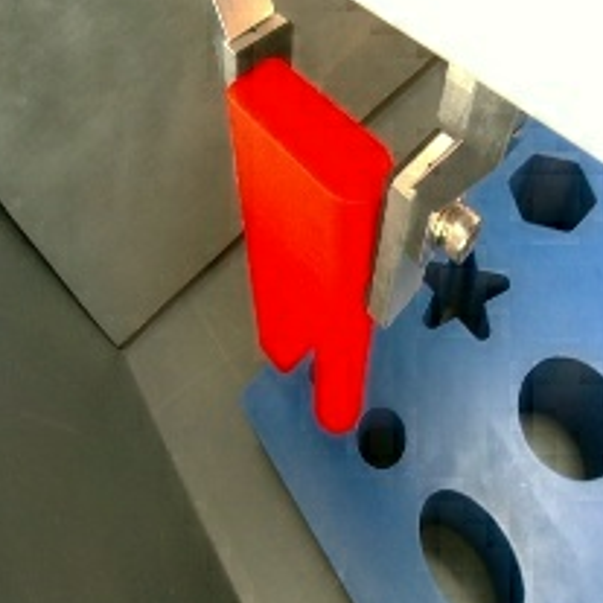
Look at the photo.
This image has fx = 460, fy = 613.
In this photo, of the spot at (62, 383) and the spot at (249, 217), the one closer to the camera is the spot at (249, 217).
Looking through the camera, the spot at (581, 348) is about 0.210 metres away.
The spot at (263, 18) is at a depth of 0.141 metres.
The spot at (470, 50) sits 0.076 metres from the camera.
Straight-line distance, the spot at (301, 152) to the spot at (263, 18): 0.043 metres.
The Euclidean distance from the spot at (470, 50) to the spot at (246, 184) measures 0.082 metres.
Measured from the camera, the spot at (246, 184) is 0.145 metres away.
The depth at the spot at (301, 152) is 0.121 metres.
